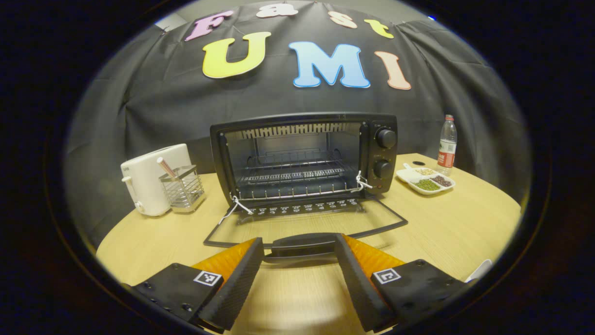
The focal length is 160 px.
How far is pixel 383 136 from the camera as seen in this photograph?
0.829 ft

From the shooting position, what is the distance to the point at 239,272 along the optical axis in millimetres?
75

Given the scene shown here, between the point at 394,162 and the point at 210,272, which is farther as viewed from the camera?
the point at 394,162

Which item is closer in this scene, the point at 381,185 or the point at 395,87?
the point at 381,185

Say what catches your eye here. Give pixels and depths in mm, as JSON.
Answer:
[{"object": "electric oven", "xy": [305, 156], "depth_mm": 569}]

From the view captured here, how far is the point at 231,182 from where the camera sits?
0.964 ft

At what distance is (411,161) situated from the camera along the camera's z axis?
21.50 inches

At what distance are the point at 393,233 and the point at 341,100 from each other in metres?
0.601

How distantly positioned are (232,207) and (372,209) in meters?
0.295

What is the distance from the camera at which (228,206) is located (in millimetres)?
345

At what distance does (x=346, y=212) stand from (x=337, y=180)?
0.357 feet

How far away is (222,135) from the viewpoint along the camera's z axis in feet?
0.824

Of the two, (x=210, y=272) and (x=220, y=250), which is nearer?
(x=210, y=272)

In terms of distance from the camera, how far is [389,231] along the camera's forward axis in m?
0.216

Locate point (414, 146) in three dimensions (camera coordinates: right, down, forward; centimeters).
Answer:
(62.6, -13.0, 65.7)

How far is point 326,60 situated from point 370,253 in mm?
781

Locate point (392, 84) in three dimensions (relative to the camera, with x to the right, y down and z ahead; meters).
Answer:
(0.501, -0.499, 0.599)

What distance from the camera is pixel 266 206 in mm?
331
